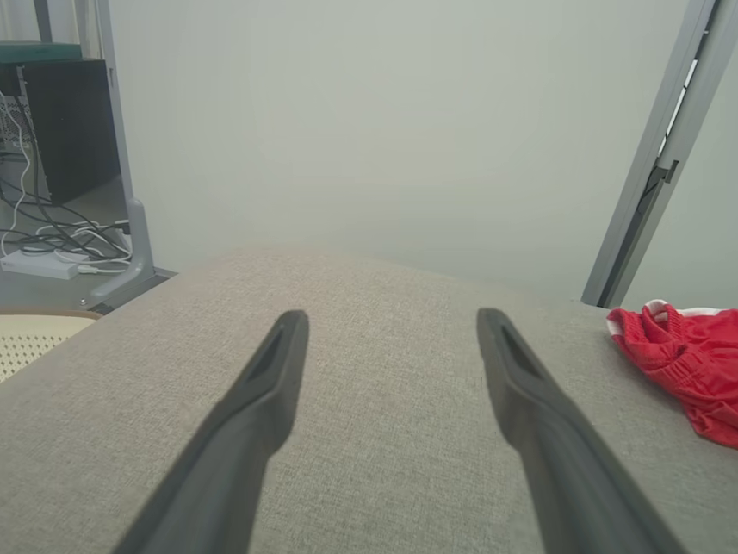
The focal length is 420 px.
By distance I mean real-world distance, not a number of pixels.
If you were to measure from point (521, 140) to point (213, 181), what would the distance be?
61.4 centimetres

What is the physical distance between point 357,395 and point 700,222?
652 millimetres

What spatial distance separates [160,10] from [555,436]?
38.41 inches

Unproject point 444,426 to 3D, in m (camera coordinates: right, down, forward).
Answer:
(0.048, 0.095, 0.262)

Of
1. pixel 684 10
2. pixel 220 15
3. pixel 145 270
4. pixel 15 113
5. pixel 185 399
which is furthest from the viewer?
pixel 15 113

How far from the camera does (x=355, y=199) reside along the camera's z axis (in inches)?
31.82

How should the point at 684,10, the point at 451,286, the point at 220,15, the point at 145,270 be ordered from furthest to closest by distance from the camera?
the point at 145,270
the point at 220,15
the point at 684,10
the point at 451,286

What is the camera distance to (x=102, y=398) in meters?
0.277

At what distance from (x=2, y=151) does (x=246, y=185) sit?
122.7 cm

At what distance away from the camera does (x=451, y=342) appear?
34.7 centimetres

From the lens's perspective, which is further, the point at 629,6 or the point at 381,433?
the point at 629,6

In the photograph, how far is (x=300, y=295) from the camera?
16.06 inches

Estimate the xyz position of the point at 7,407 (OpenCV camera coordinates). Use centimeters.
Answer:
(-22.8, 8.2, 27.2)

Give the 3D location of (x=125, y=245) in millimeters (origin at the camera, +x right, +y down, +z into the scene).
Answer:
(-706, -92, 1277)

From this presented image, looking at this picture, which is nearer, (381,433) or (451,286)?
(381,433)

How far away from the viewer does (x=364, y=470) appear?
23.2 cm

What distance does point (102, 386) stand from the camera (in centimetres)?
28.7

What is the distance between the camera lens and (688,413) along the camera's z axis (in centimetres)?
27.8

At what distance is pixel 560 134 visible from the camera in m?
0.640

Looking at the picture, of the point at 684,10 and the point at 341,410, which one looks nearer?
the point at 341,410

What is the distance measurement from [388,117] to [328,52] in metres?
0.144

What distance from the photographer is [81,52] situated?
5.702 feet

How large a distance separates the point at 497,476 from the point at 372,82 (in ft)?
2.140
